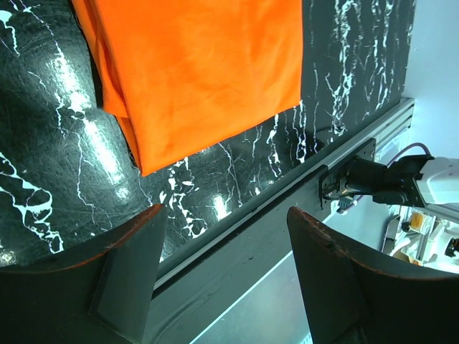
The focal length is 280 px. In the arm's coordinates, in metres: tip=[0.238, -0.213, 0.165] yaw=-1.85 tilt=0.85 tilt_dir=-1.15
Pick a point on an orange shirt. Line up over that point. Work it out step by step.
Orange shirt: at (201, 72)
Spot straight below the gripper: (119, 149)
Gap right in the image: about 0.073 m
Gap up in the image: about 0.068 m
Image right, in the arm's axes = (cos(yaw), sin(yaw)) = (cos(-1.85), sin(-1.85)) = (-0.276, -0.961)
Image up, in the arm's axes = (-sin(yaw), cos(yaw)) = (0.961, -0.276)
Move = gap right * image right + gap up * image up = 0.073 * (-0.276, -0.961) + 0.068 * (0.961, -0.276) = (0.045, -0.089) m
Target = tip + move = (0.238, -0.213) + (0.045, -0.089) = (0.283, -0.302) m
Length of the move = sqrt(0.045^2 + (-0.089)^2) = 0.100 m
Lined up to begin with (within 0.02 m)? 0.100 >= 0.02, so no
